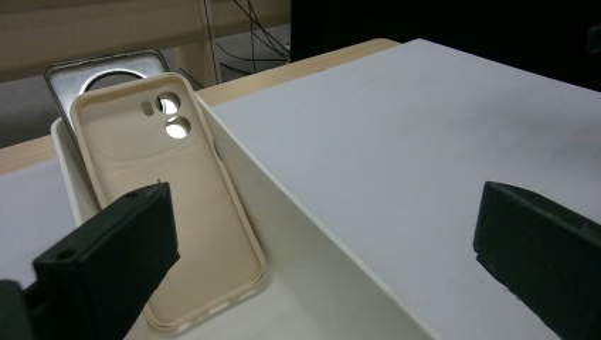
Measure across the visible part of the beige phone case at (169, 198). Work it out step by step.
True span: about 16.9 cm
Edge pixels: (126, 83), (211, 309)
Apparent span = sqrt((211 - 126)^2 + (309 - 83)^2) = 241 px
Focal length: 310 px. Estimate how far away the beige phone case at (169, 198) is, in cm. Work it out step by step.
Distance = focal length * true span / apparent span = 310 * 16.9 / 241 = 21.7 cm
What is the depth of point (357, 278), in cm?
13.3
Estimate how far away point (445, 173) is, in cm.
32.4
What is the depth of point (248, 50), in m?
2.183
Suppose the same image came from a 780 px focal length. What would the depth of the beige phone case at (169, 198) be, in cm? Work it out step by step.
Distance = focal length * true span / apparent span = 780 * 16.9 / 241 = 54.7 cm
